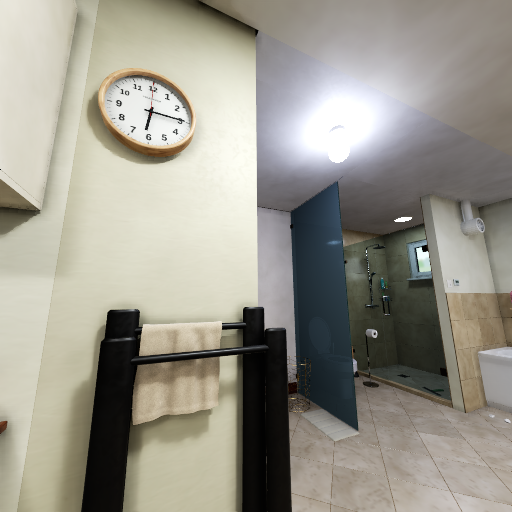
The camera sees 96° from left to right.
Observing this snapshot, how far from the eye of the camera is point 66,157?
0.684 meters

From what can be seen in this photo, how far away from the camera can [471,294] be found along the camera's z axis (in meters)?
2.724

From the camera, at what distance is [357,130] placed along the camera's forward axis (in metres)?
1.725

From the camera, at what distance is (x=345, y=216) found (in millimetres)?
3504

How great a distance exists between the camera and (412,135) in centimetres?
178.2

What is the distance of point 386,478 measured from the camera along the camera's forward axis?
147.3 centimetres

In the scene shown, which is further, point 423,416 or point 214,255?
point 423,416

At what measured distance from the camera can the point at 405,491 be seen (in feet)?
4.501

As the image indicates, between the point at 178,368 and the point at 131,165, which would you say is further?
the point at 131,165

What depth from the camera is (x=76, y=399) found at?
59.5 cm

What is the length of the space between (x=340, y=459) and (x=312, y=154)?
7.839 feet

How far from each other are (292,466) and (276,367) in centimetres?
141.2

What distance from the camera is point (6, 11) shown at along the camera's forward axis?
0.450m

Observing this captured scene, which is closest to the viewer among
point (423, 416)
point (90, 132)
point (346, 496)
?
point (90, 132)

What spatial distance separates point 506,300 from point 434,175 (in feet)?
6.453

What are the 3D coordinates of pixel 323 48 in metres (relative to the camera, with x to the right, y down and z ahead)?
(0.343, -1.053, 1.161)

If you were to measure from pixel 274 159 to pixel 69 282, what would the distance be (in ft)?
6.083

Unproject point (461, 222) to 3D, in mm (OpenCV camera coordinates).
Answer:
(2644, -431, 2941)

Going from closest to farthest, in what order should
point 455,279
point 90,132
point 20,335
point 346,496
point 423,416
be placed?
point 20,335 < point 90,132 < point 346,496 < point 423,416 < point 455,279

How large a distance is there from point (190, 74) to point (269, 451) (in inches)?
53.19

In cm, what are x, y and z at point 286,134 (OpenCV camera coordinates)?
(23.5, -93.6, 176.1)

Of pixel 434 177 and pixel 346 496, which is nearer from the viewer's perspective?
pixel 346 496

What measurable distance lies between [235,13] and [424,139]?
1.658 m
